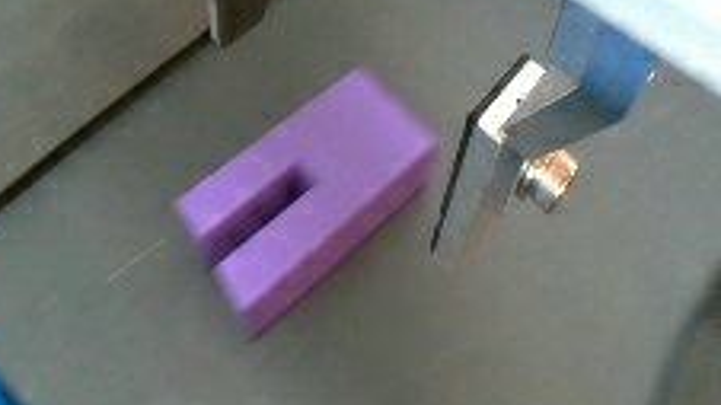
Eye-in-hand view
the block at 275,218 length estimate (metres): 0.103
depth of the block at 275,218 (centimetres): 20.3
